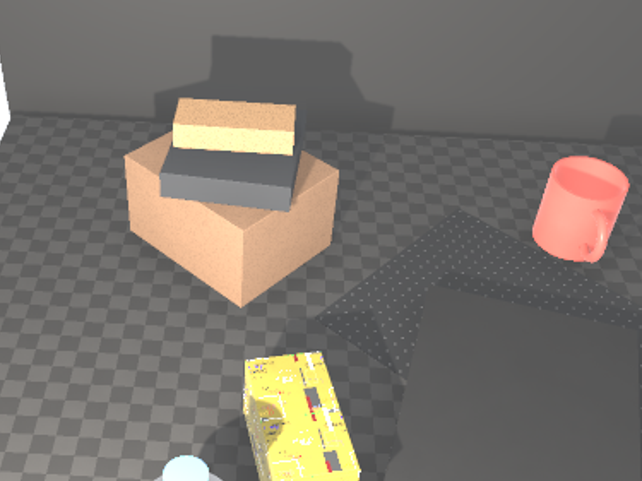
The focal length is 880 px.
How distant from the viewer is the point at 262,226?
2.717 feet

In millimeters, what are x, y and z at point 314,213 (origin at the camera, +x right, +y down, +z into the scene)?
(-7, -28, 893)

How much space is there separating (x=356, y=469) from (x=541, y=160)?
1.916ft

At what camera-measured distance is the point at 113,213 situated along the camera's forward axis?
0.967 metres

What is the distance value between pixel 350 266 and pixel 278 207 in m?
0.137

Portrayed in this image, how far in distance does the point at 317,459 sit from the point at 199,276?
29.6 centimetres

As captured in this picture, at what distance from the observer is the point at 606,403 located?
78.5 centimetres

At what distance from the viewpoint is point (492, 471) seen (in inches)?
28.24

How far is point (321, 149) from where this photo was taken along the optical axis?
1.093m

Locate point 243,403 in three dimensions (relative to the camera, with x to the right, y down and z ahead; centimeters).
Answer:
(-6.8, 14.3, 76.3)

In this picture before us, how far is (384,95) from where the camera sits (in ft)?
3.686

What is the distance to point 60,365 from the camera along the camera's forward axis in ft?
2.598

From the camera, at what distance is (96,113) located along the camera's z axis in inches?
44.50

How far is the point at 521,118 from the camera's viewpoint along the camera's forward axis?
1151 mm

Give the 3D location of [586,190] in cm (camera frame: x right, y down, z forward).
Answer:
(29.1, -5.4, 99.8)
